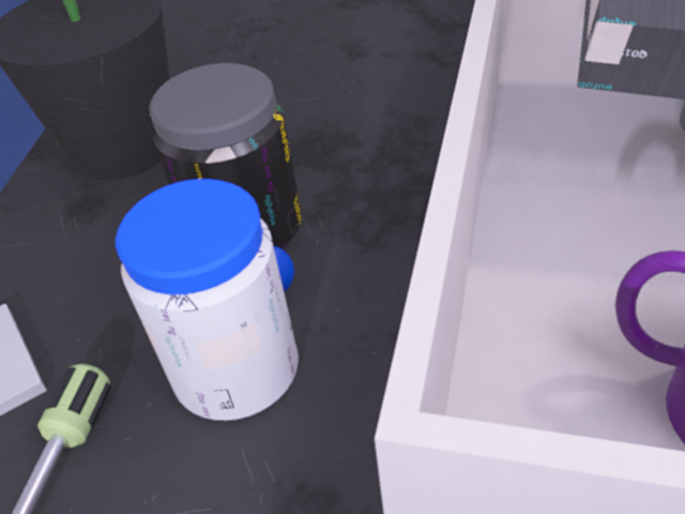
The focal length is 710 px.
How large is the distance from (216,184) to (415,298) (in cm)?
12.5

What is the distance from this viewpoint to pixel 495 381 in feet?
1.285

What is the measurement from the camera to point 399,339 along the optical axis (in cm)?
27.1

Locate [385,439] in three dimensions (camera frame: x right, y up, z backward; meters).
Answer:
(0.015, -0.062, -0.242)

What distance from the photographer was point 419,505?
0.888ft

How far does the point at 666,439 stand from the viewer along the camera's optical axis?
1.174 feet

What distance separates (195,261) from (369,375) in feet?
0.452

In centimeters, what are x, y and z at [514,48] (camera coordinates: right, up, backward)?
(15.3, 18.5, -63.5)

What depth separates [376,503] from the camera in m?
0.352

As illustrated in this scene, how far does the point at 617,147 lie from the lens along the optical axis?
1.719 ft

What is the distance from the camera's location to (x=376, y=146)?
1.831 feet

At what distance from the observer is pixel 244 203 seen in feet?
1.117

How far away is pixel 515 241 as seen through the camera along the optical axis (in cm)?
46.6

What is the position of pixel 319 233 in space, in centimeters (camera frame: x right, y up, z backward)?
(-1.6, 1.6, -49.4)

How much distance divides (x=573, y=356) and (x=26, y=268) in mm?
365
